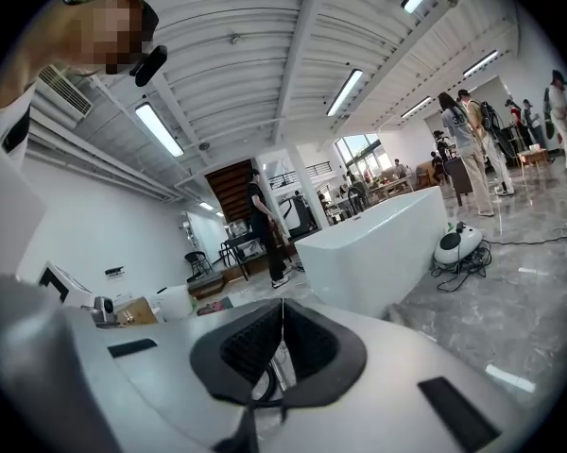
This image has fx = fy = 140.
(1) distance from camera to the spot at column 385, row 114?
[1] 1.66 meters
[2] 0.84 meters
[3] 0.42 meters
[4] 3.29 meters
Solution: [4]
(2) distance from camera to the spot at column 211, row 171?
[1] 3.17 meters
[2] 5.20 meters
Solution: [1]
(3) distance from camera to the spot at column 282, row 145?
[1] 3.33 meters
[2] 0.91 meters
[3] 1.74 meters
Solution: [1]
(4) distance from camera to the spot at column 231, row 188?
[1] 1.95 meters
[2] 4.13 meters
Solution: [2]
(5) distance from camera to the spot at column 262, row 250?
[1] 3.11 meters
[2] 4.90 meters
Solution: [1]
(6) distance from camera to the spot at column 235, row 136?
[1] 1.93 meters
[2] 2.72 meters
Solution: [2]
